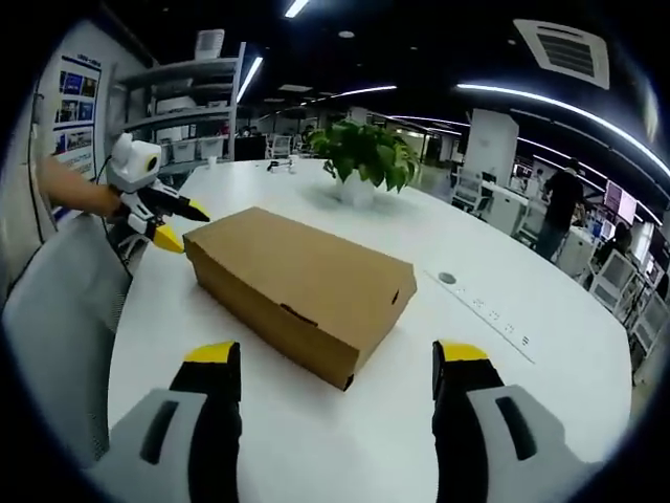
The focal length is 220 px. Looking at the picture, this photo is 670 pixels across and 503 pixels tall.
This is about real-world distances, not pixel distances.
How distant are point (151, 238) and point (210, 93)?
12.980 ft

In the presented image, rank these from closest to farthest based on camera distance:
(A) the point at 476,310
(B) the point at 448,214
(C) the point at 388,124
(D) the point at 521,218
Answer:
(A) the point at 476,310 < (B) the point at 448,214 < (D) the point at 521,218 < (C) the point at 388,124

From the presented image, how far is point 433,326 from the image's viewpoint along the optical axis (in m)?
0.29

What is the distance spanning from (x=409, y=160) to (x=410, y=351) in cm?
59.9

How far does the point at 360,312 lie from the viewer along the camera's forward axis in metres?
0.19

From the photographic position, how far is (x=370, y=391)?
0.20m

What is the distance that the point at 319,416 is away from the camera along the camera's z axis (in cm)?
17.2

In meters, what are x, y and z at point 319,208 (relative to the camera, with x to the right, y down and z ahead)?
(-0.050, -0.126, 0.690)

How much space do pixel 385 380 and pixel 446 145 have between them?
6.54m

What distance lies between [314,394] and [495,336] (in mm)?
293

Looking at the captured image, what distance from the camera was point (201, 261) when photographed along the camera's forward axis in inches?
10.44

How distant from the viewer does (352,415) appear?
176mm

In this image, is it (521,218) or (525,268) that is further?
(521,218)

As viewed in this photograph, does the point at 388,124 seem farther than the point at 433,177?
Yes

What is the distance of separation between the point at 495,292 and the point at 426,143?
631.9 cm

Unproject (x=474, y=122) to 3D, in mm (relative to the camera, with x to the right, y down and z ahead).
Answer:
(3446, -3119, 4012)

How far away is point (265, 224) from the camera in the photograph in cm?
33.0

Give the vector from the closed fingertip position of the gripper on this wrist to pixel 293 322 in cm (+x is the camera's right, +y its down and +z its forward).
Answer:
(-4.9, 1.1, 6.0)

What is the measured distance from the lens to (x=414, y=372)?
22.5 cm

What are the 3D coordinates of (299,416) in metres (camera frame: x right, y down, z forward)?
(-0.035, 0.166, 0.169)

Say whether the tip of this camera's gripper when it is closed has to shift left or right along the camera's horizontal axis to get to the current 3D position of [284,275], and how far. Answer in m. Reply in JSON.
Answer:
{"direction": "left", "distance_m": 0.066}

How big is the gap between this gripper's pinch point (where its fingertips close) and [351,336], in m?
0.04

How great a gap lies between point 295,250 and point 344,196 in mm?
519

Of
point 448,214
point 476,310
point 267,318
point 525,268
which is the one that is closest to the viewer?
point 267,318

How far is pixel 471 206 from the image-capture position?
2774 millimetres

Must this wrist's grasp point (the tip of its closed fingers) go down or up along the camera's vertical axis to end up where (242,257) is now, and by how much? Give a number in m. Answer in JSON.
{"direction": "up", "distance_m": 0.044}

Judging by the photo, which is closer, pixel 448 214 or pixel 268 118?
pixel 448 214
